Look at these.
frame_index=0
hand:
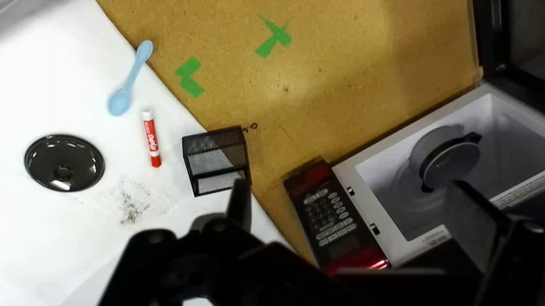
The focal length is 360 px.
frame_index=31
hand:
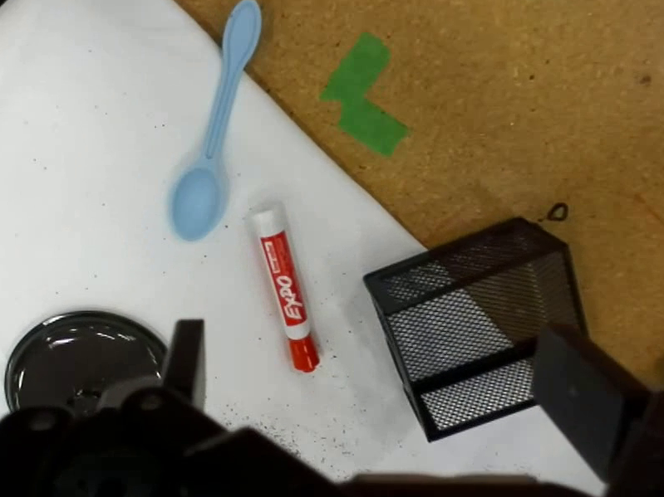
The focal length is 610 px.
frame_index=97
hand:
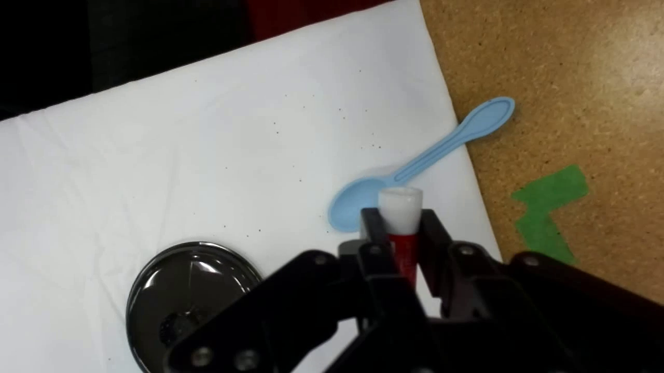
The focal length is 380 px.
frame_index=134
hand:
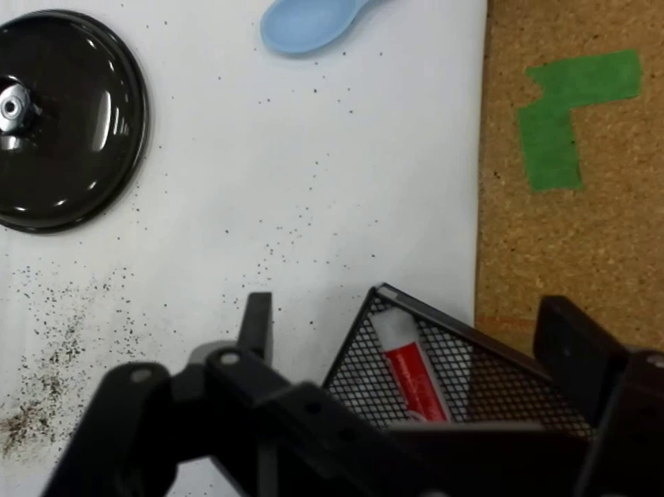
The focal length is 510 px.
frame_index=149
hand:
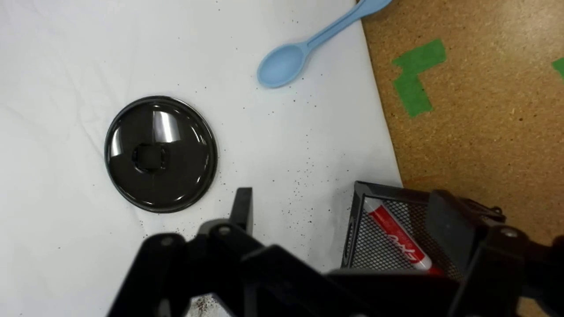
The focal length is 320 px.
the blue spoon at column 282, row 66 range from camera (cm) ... 31
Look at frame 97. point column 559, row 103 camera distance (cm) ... 26
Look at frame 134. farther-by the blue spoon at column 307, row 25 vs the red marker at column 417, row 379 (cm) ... 3
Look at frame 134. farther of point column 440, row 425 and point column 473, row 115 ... point column 473, row 115
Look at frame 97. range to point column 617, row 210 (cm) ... 26
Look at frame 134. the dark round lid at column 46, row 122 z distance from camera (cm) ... 26
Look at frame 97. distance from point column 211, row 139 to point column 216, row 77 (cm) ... 5
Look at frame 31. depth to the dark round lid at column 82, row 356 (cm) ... 40
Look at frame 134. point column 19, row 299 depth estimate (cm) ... 28
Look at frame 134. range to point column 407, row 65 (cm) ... 24
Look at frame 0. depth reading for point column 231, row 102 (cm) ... 65
